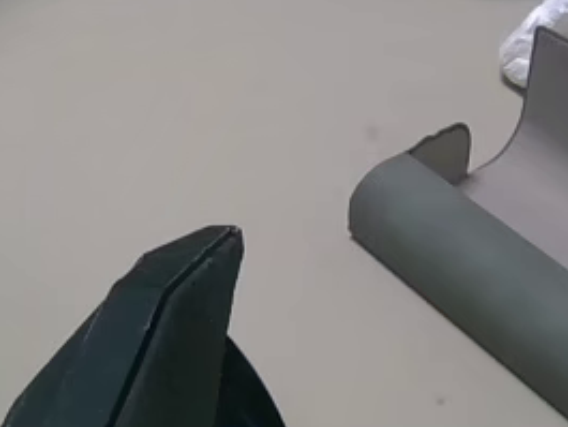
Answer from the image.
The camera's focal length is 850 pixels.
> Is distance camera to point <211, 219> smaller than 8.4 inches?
Nope
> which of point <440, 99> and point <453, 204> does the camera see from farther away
Point <440, 99> is more distant.
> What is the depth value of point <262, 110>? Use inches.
It's 12.6 inches away.
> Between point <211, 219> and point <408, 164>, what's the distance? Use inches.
approx 2.6 inches
